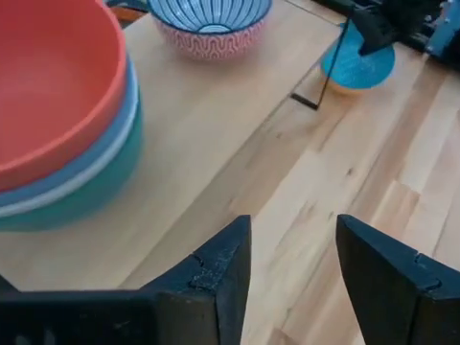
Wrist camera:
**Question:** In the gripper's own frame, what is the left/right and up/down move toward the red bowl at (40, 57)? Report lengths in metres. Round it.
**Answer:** Move 0.17 metres to the left and 0.06 metres up.

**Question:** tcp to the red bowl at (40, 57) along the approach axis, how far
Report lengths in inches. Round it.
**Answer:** Around 5 inches to go.

